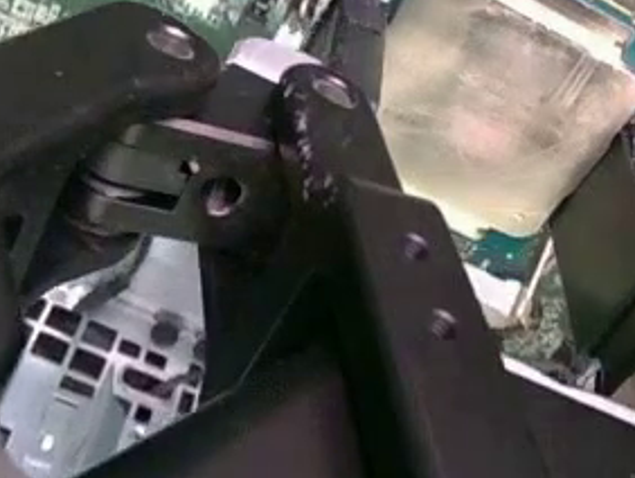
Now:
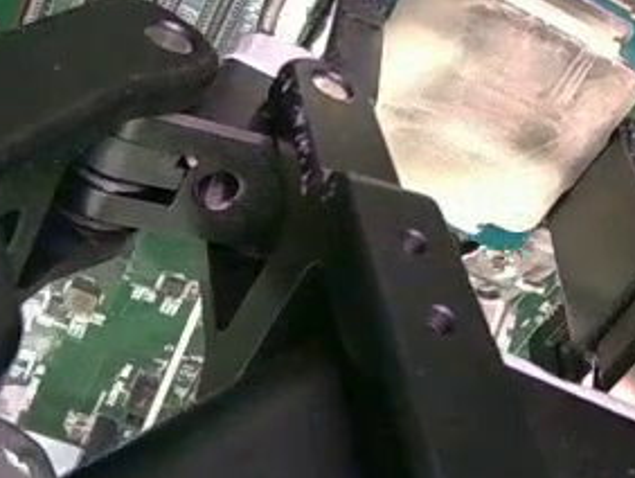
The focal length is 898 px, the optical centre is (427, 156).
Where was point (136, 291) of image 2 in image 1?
hidden
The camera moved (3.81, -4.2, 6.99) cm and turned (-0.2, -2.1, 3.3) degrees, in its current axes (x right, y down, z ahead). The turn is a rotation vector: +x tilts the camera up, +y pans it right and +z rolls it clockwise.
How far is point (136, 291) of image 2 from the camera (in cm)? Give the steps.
Same point in image 1: hidden, so can't triangulate
Estimated depth ≈ 19.4 cm
